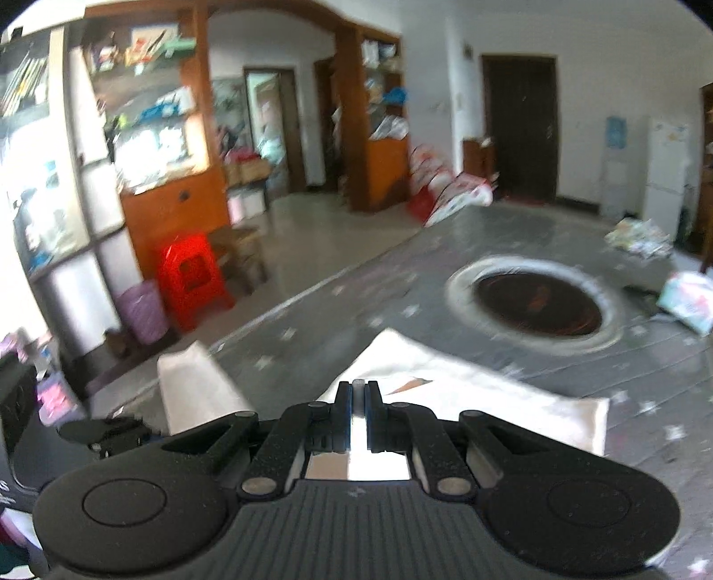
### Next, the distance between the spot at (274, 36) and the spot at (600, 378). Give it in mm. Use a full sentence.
The vector from the spot at (274, 36) to the spot at (600, 378) has a length of 4835 millimetres.

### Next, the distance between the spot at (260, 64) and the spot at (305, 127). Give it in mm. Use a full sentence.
The vector from the spot at (260, 64) to the spot at (305, 127) has a length of 1207 millimetres.

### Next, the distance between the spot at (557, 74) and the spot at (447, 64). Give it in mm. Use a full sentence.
The vector from the spot at (557, 74) to the spot at (447, 64) has a length of 1470 millimetres.

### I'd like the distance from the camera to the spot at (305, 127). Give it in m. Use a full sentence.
From the lens, the spot at (305, 127) is about 4.25 metres away.

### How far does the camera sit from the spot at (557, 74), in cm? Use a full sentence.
The spot at (557, 74) lies at roughly 270 centimetres from the camera.

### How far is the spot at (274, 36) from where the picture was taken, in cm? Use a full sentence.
Seen from the camera, the spot at (274, 36) lies at a depth of 316 centimetres.

